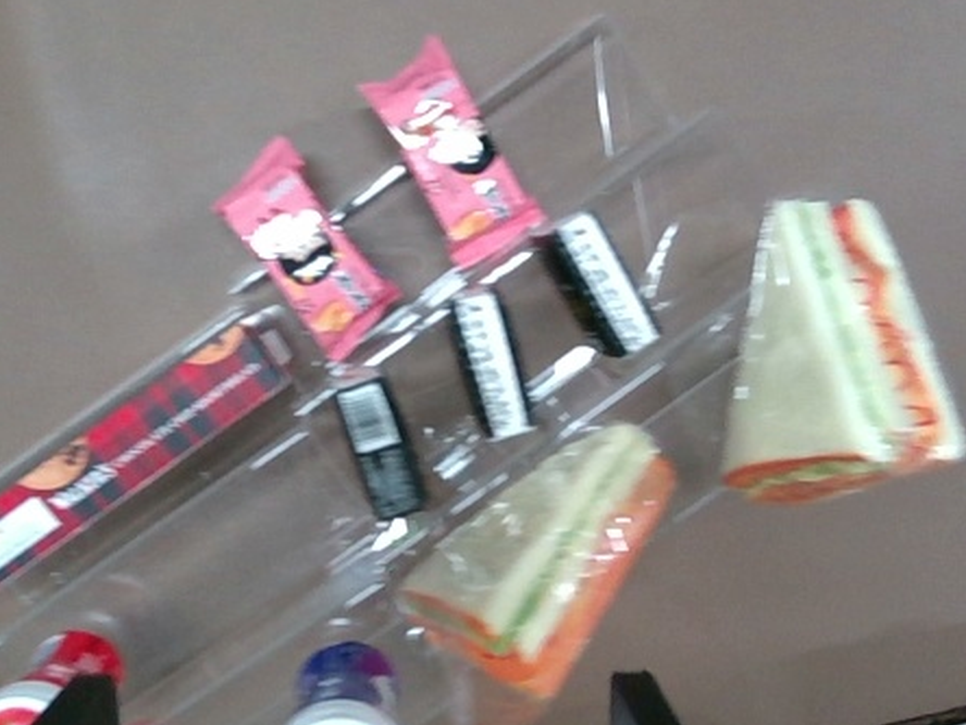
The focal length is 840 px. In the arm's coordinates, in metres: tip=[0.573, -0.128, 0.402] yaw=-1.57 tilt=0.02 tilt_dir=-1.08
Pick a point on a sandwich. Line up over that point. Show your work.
Sandwich: pixel (514, 588)
Spot straight below the gripper: (398, 435)
Error right in the image ≈ 0.046 m
Error up in the image ≈ -0.046 m
Image right, in the arm's axes = (cos(yaw), sin(yaw)) = (cos(-1.57), sin(-1.57)) = (0.001, -1.000)
Image up, in the arm's axes = (-sin(yaw), cos(yaw)) = (1.000, 0.001)
Move = error right × image right + error up × image up = 0.046 × (0.001, -1.000) + (-0.046) × (1.000, 0.001) = (-0.046, -0.046) m
Target = tip + move = (0.573, -0.128) + (-0.046, -0.046) = (0.527, -0.174) m
Length of the move = √((-0.046)² + (-0.046)²) = 0.065 m
Lined up before the move (within 0.02 m)? 0.065 ≥ 0.02, so no
